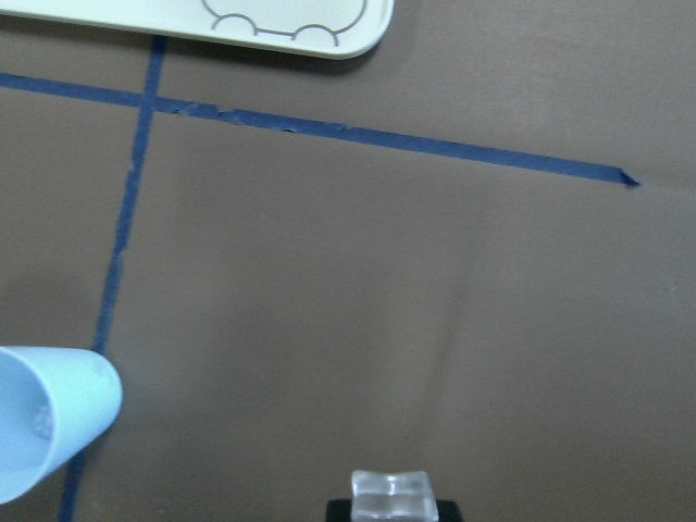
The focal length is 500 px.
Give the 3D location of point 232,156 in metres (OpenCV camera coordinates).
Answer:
(-0.077, -0.067, 0.328)

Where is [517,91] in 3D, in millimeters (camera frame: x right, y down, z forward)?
(107, -107, 322)

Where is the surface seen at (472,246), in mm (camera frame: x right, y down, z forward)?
(77, -8, 316)

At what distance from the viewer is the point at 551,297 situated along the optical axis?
31.1 centimetres

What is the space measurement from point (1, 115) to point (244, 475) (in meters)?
0.289

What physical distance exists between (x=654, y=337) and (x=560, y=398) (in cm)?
6.8

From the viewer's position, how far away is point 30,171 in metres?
0.335

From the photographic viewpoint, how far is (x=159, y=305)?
323mm

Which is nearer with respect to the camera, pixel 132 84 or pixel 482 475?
pixel 482 475

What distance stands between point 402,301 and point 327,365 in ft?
0.203

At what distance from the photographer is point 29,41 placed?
343mm

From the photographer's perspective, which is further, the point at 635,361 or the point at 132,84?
the point at 132,84

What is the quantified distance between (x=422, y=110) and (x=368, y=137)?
0.128ft

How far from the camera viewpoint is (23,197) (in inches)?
13.16

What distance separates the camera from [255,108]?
1.083ft

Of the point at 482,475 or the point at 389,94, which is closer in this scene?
the point at 482,475

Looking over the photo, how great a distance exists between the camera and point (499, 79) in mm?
323

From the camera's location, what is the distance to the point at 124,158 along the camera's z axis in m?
0.332

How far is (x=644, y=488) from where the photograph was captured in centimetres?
30.0

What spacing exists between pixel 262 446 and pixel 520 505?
6.32 inches

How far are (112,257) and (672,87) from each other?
37.5cm
